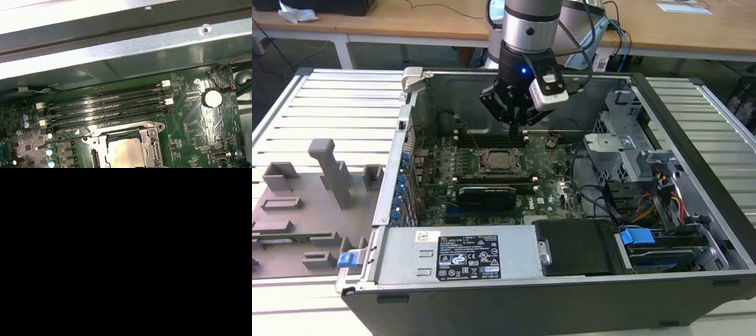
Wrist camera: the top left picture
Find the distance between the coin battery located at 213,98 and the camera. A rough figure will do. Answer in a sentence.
The coin battery located at 213,98 lies at roughly 22 centimeters from the camera.

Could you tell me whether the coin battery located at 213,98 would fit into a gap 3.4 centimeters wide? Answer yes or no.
Yes.

